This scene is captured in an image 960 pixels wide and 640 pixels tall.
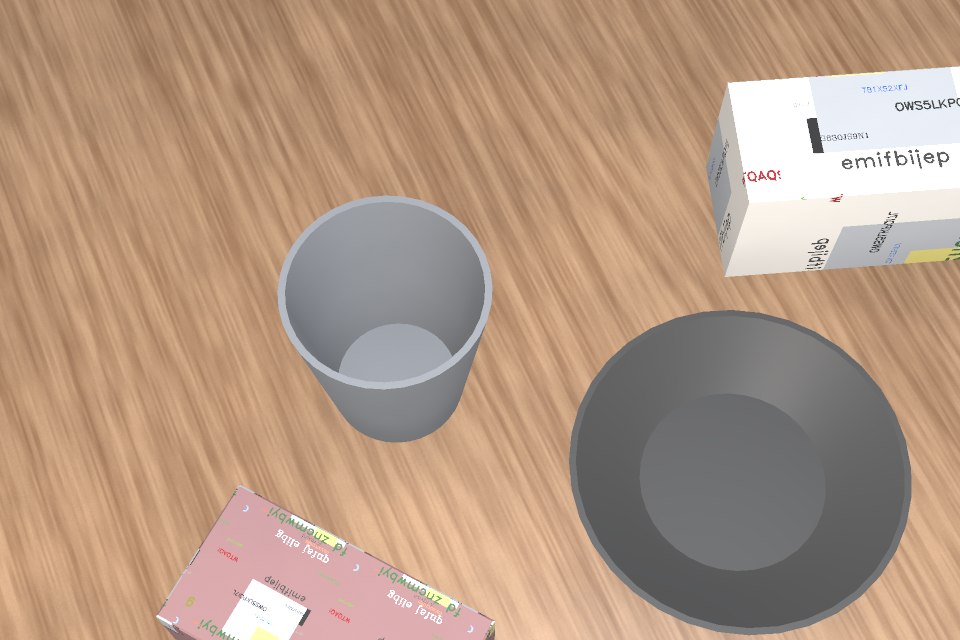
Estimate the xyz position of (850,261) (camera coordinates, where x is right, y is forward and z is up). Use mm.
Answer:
(176, 704, 28)

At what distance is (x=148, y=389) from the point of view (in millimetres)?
686

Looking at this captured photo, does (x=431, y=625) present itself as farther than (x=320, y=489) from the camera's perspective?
No

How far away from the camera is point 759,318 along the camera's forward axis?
673mm

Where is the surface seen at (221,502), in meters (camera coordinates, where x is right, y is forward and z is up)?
(-0.116, 0.663, -0.082)

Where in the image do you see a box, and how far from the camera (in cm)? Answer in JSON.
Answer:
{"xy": [837, 171], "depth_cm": 64.7}

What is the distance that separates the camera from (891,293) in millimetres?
705

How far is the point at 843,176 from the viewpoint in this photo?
0.646 m

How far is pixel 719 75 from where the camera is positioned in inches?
29.79

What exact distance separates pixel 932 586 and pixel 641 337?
0.547ft

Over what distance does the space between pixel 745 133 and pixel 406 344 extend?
0.182 metres

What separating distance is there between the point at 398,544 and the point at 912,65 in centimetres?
36.1

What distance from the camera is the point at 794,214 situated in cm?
65.5

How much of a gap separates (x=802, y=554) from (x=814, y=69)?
0.258 m

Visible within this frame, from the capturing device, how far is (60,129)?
0.744m

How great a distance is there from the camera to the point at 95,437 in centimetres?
67.6

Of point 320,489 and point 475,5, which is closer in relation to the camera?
point 320,489

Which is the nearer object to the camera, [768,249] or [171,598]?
[171,598]
